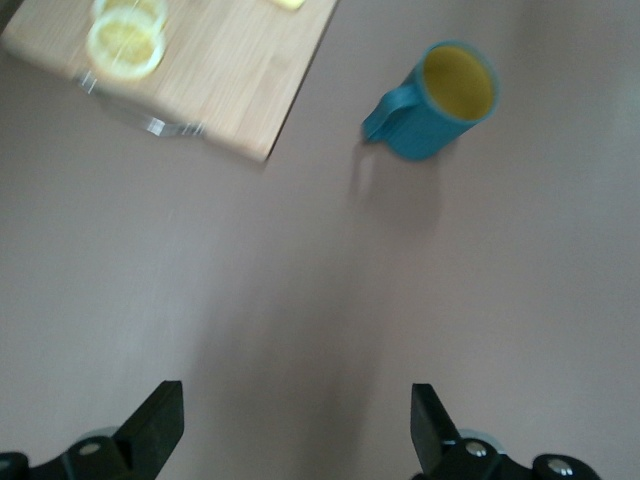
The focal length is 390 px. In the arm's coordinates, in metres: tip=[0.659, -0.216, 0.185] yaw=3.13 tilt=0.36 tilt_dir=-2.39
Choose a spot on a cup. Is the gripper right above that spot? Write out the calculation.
Cup: at (447, 94)
Where the gripper would land: (256, 347)
Error right in the image ≈ 0.198 m
Error up in the image ≈ 0.256 m
Image right, in the arm's axes = (cos(yaw), sin(yaw)) = (cos(3.13), sin(3.13)) = (-1.000, 0.012)
Image up, in the arm's axes = (-sin(yaw), cos(yaw)) = (-0.012, -1.000)
Move = error right * image right + error up * image up = 0.198 * (-1.000, 0.012) + 0.256 * (-0.012, -1.000) = (-0.201, -0.254) m
Target = tip + move = (0.659, -0.216) + (-0.201, -0.254) = (0.458, -0.470) m
Distance to move = sqrt((-0.201)^2 + (-0.254)^2) = 0.324 m
Lined up (within 0.02 m)? 0.324 >= 0.02, so no
